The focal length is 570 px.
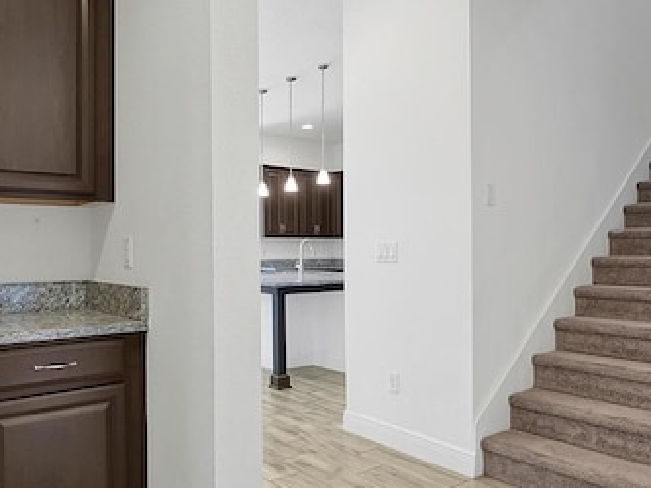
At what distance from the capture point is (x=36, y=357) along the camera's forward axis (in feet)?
5.90

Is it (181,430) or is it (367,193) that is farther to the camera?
(367,193)

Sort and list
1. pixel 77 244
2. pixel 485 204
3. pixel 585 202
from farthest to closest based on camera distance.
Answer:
pixel 585 202, pixel 485 204, pixel 77 244

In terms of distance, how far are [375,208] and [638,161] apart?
2387mm

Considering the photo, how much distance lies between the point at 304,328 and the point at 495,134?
10.4 ft

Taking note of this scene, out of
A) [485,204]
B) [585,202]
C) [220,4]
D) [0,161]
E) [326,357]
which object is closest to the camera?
[220,4]

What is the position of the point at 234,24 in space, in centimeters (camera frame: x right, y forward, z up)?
(-28, 175, 65)

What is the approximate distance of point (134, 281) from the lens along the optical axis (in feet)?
6.94

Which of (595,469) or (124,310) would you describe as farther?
(595,469)

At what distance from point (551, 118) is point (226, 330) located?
110 inches

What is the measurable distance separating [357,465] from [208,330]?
5.84ft

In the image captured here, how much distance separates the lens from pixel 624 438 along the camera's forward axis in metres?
2.79

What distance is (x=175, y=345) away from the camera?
1841 mm

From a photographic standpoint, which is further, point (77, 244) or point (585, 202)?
point (585, 202)

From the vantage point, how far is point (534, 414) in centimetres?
313

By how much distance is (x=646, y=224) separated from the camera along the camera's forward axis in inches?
170

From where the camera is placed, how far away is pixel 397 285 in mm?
3394

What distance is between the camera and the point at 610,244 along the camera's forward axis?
4.18 meters

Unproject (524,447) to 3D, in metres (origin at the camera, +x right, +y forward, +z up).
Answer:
(1.00, 2.89, -1.04)

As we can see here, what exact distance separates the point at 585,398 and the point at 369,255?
1.44 m

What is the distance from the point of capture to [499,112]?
3.23m

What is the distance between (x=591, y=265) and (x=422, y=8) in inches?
81.3

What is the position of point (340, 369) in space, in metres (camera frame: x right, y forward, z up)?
(0.13, 5.56, -1.25)
